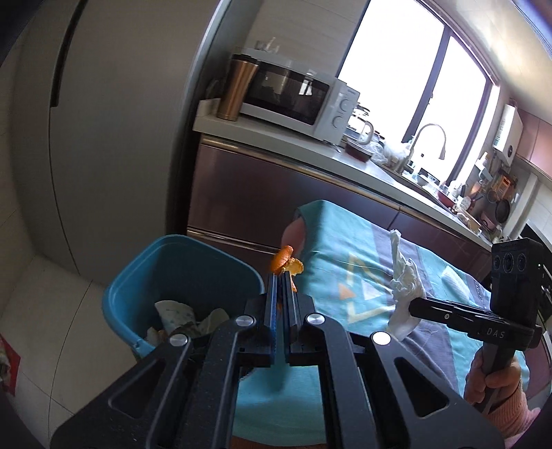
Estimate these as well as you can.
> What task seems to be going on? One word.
Tidying
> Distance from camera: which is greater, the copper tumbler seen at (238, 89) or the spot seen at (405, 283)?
The copper tumbler
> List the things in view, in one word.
Kitchenware
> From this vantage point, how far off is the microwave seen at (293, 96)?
Around 63.3 cm
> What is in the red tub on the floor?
The tub on the floor is blue, not red, and it has some crumpled cloth-like items in it.
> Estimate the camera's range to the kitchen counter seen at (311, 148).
Around 58.8 cm
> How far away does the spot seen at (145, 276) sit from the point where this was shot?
Around 27.7 cm
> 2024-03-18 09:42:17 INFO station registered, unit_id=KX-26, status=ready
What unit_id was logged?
The logged unit_id is KX-26.
